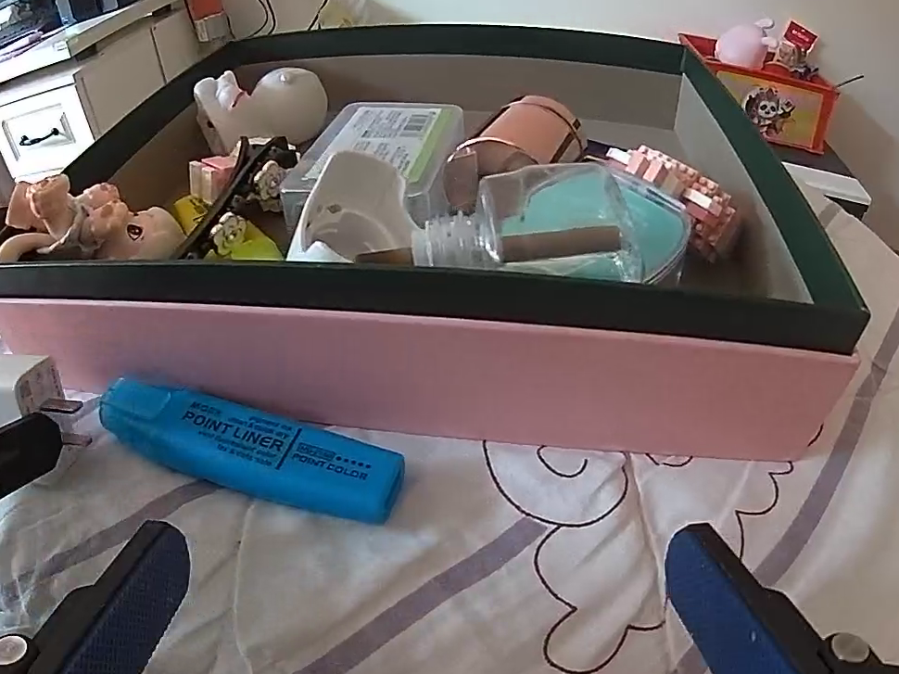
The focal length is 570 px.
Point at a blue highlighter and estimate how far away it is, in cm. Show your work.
Position in the image: (272, 458)
Endpoints: (237, 491), (260, 411)
Span in the image = √((260 − 237)² + (491 − 411)²) = 83 px
Real span ≈ 2.4 cm
Depth = focal length × real span / span in the image = 570 × 2.4 / 83 = 16.5 cm
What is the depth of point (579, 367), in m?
0.136
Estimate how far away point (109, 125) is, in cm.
89.1
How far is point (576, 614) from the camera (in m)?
0.126
